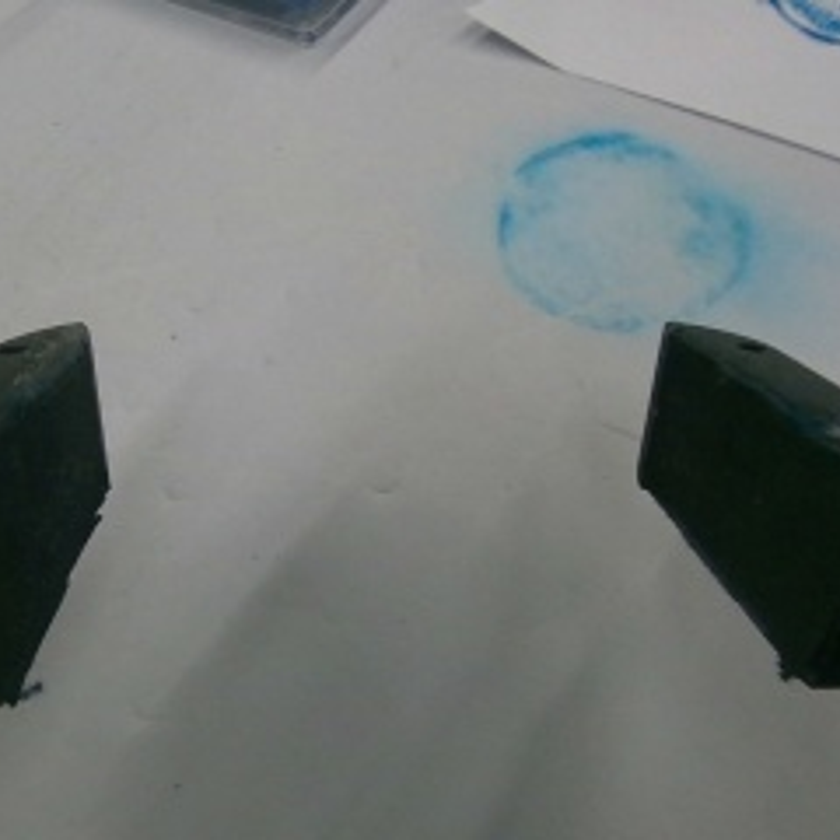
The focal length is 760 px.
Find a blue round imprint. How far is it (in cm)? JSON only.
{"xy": [628, 239], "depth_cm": 14.3}
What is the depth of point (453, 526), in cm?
12.1
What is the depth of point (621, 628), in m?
0.11
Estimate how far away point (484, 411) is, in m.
0.13
